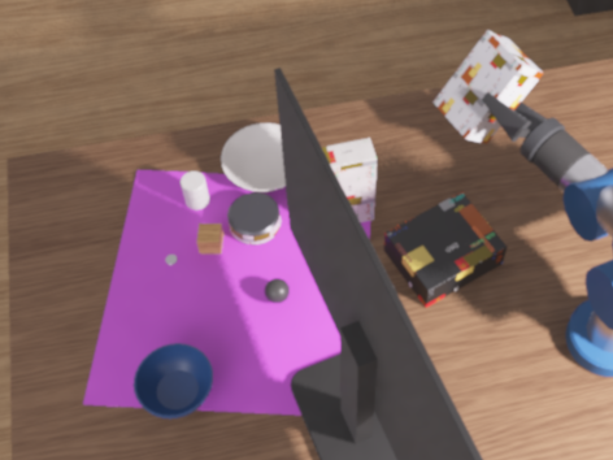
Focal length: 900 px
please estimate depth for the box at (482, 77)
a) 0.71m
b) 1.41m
b) 1.41m
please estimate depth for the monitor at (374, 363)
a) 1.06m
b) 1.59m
a) 1.06m
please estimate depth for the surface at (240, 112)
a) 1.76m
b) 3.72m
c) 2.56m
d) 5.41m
c) 2.56m
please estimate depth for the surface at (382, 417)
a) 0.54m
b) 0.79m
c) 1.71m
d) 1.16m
d) 1.16m
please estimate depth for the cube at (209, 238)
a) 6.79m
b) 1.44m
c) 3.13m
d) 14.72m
b) 1.44m
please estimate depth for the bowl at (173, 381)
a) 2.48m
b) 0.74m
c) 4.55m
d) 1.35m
d) 1.35m
